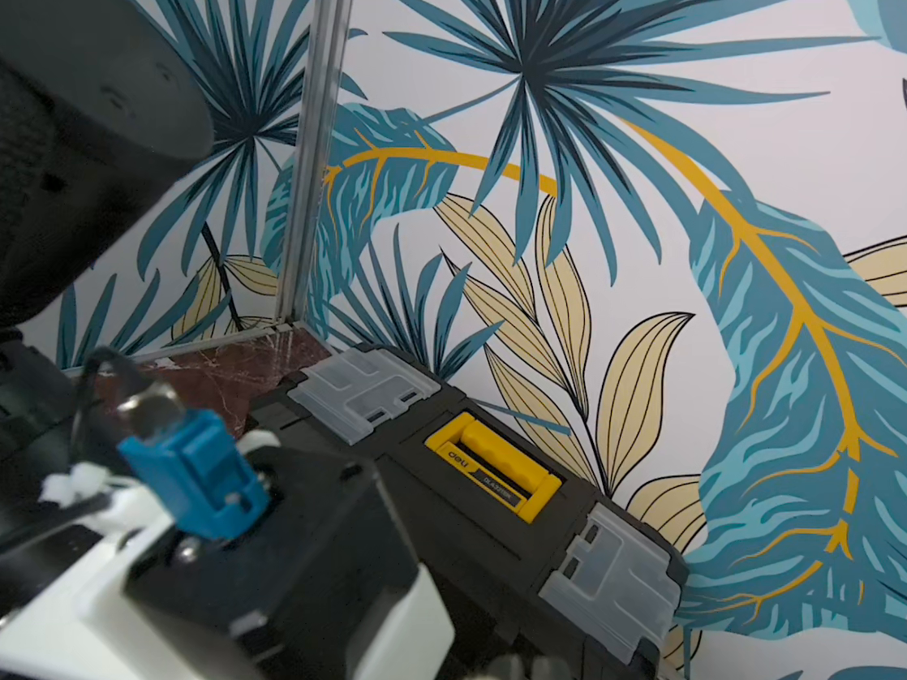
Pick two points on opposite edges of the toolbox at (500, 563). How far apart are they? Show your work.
Real size ≈ 38.4 cm
Endpoints: (262, 396), (654, 672)
Size in the image = √((654 - 262)² + (672 - 396)²) = 479 px
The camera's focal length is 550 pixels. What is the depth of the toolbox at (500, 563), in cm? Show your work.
Distance = focal length · real size / size in the image = 550 · 38.4 / 479 = 44.1 cm
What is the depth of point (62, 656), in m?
0.100
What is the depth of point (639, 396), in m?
0.612
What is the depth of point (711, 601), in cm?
61.8
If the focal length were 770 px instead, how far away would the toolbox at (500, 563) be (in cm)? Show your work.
Distance = focal length · real size / size in the image = 770 · 38.4 / 479 = 61.7 cm
